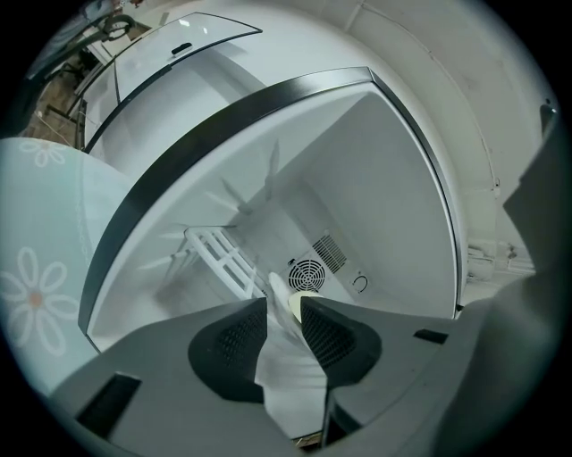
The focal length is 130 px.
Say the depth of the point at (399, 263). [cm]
19.1 cm.
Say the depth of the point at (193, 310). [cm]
24.7 cm.
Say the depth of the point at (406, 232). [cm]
14.7 cm.
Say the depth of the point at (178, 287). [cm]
24.4 cm.
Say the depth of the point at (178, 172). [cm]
5.4 cm.
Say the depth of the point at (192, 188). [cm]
6.0 cm.
